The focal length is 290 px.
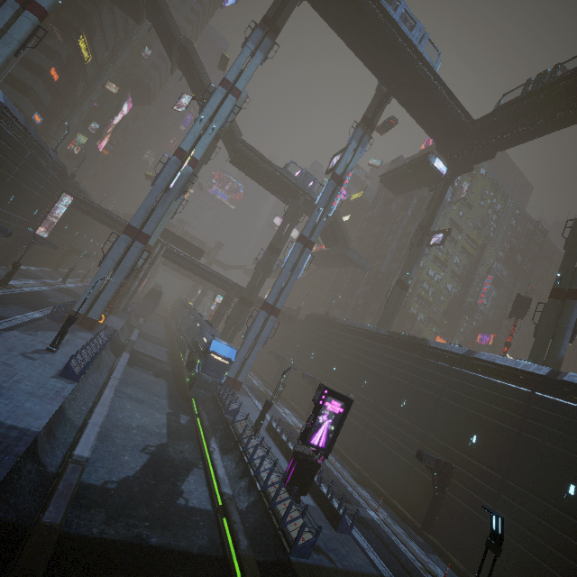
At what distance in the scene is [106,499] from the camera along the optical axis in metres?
11.0

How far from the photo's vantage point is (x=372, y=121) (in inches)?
1439

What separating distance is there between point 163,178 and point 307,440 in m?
25.9

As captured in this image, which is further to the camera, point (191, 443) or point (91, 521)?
point (191, 443)

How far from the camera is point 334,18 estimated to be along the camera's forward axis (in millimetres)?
32125

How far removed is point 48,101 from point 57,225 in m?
17.8

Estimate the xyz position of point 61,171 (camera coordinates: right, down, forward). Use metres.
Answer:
(-27.83, -14.33, 35.41)

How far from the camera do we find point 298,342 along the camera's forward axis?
49.1 m

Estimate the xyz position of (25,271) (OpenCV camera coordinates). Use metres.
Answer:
(-33.25, -2.11, 36.50)

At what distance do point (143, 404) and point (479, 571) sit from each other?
1955 centimetres

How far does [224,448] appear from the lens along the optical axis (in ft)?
61.8

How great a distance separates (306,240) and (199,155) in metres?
14.5

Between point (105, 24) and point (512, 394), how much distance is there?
68487 millimetres

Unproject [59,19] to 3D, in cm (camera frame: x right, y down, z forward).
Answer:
(-3054, -3583, 3841)

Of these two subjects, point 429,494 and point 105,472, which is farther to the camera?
point 429,494

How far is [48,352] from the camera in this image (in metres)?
17.8

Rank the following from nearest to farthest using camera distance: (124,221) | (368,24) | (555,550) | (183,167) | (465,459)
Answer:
(555,550) → (465,459) → (183,167) → (368,24) → (124,221)

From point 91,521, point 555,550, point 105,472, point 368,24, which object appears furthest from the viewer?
point 368,24

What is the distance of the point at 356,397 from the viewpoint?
105ft

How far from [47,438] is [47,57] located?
50.8 meters

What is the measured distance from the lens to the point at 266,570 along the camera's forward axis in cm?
1105

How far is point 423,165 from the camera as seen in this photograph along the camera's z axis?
44312 millimetres

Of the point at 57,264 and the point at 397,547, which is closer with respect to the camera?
the point at 397,547
